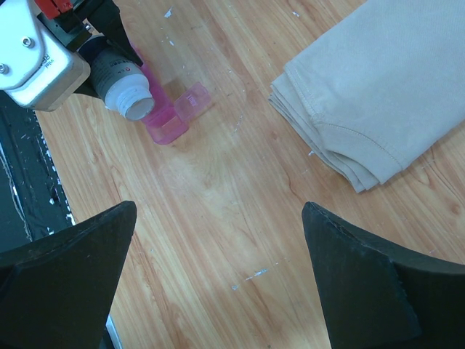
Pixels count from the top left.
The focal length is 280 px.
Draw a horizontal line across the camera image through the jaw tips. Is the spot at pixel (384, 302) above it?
no
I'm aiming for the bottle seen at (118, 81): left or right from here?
left
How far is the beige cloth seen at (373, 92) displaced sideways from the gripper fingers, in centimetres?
14.0 centimetres to the right
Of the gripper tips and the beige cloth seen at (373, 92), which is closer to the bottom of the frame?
the gripper tips
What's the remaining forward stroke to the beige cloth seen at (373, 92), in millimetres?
approximately 145 millimetres
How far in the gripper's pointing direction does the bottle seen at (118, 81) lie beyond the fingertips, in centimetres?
approximately 16.0 centimetres
